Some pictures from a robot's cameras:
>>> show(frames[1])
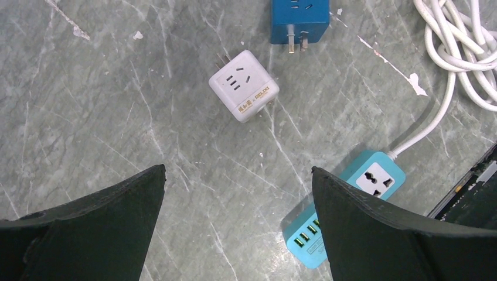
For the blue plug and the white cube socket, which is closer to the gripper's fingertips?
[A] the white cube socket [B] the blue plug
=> A
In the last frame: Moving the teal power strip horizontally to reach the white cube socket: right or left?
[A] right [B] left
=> B
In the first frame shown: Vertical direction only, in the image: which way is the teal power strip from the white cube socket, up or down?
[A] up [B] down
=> B
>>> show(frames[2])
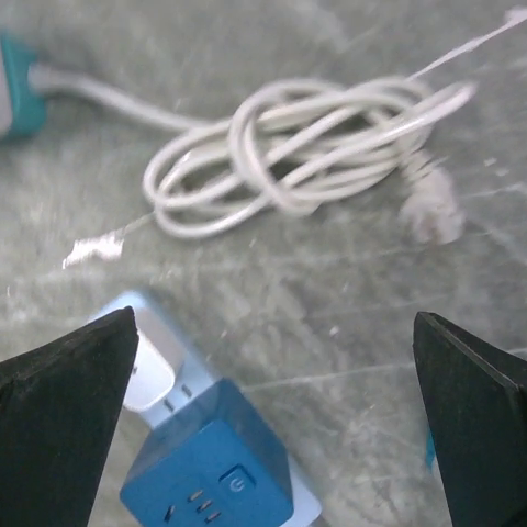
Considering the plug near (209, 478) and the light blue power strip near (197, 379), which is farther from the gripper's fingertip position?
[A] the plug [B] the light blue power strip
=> B
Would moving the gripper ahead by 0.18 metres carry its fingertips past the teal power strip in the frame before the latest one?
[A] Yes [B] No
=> A
